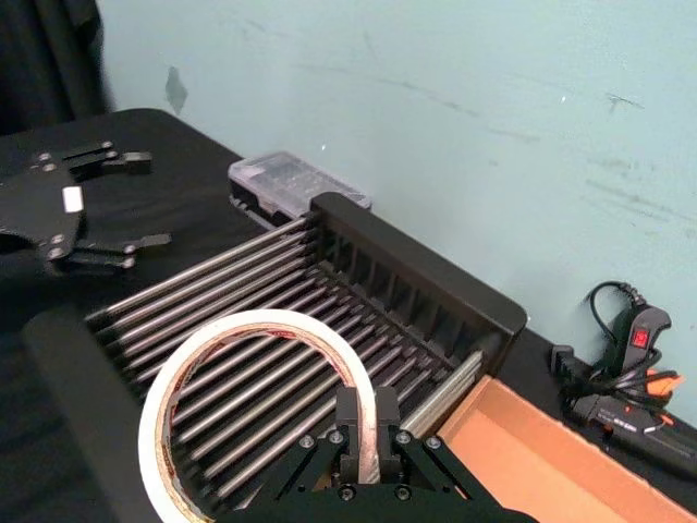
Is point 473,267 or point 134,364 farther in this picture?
point 473,267

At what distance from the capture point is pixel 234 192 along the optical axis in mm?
525

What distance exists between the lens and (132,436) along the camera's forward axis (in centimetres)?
21.7

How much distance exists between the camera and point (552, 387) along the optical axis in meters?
0.370

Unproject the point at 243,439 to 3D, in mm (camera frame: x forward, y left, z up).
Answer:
(306, 77, -123)

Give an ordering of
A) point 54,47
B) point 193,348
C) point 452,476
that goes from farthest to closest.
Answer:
point 54,47
point 193,348
point 452,476

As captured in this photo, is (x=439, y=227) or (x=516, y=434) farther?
(x=439, y=227)

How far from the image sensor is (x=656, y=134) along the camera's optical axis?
28.1cm

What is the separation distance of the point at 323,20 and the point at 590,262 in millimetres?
349

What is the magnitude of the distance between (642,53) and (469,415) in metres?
0.273

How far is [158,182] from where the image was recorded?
573 millimetres

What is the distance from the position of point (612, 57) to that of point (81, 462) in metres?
0.449

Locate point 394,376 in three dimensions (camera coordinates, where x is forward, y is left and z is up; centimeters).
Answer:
(35.0, -3.5, -8.8)

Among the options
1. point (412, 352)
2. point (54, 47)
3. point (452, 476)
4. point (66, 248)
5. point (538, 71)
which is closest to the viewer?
point (452, 476)

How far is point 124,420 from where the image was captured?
223mm

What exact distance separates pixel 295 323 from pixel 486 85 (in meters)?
0.274

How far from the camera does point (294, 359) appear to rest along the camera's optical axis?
35.2 centimetres

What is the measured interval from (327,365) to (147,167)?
21.6 centimetres

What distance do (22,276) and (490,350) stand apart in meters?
0.441

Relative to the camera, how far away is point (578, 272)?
359 millimetres

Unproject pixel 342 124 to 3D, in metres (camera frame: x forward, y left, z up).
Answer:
(0.485, 0.010, 0.162)

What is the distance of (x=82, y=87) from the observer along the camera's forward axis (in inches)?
33.40

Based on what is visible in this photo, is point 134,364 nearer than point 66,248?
No
